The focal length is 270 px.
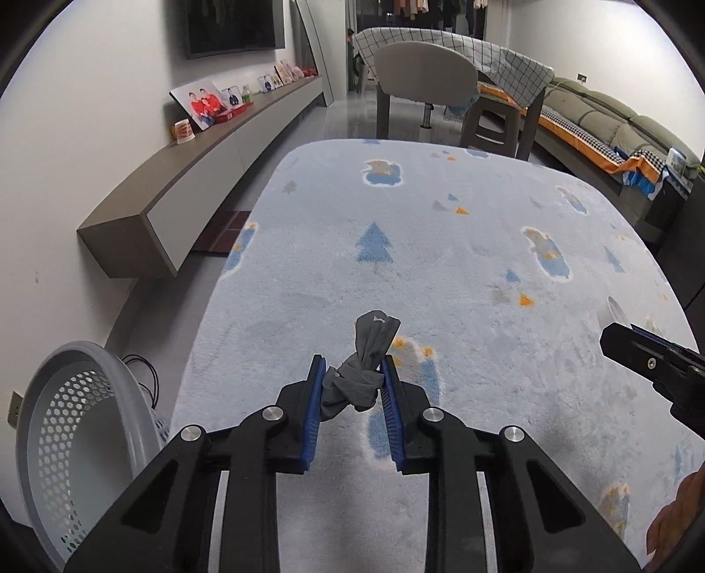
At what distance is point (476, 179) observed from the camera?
0.344 m

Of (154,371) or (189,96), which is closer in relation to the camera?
(154,371)

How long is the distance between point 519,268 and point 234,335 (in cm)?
26.2

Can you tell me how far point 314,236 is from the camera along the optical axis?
254 mm

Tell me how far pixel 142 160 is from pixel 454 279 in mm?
1030

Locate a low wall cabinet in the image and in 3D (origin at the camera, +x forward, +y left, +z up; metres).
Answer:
(198, 185), at (0.620, 0.432, 0.306)

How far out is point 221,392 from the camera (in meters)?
0.157

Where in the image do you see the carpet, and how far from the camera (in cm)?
[441,273], 22.4 cm

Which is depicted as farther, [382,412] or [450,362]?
[450,362]

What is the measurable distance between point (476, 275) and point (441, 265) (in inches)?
1.33

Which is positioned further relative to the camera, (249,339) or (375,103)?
(375,103)

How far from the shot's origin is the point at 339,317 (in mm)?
197

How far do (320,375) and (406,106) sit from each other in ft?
11.043

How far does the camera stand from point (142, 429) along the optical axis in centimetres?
11.9

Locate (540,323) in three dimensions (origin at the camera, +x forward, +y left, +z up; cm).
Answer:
(19.0, -16.0, -2.4)

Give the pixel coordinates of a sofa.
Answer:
(617, 128)

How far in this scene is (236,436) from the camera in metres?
0.064

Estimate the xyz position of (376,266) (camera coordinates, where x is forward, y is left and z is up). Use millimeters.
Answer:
(228, -19, 24)

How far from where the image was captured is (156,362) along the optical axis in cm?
61.8

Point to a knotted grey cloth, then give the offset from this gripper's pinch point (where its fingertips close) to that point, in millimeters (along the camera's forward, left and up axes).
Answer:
[366, 348], offset (-13, -6, 11)

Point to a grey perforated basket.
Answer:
[79,423]

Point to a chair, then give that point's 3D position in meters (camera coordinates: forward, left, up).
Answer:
[425, 75], at (0.637, -0.234, 0.712)

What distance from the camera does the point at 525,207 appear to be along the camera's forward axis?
0.303 m
